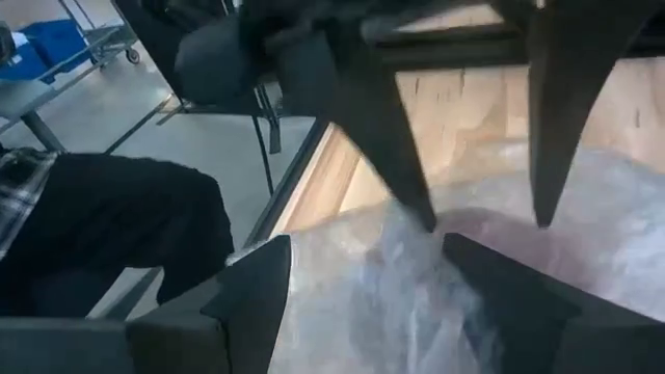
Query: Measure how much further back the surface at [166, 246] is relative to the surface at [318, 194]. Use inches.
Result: 13.5
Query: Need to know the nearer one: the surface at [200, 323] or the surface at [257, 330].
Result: surface at [200, 323]
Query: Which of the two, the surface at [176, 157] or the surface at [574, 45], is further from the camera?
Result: surface at [176, 157]
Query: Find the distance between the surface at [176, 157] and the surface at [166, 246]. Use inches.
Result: 50.7
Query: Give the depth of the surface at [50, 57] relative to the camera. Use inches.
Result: 100.9
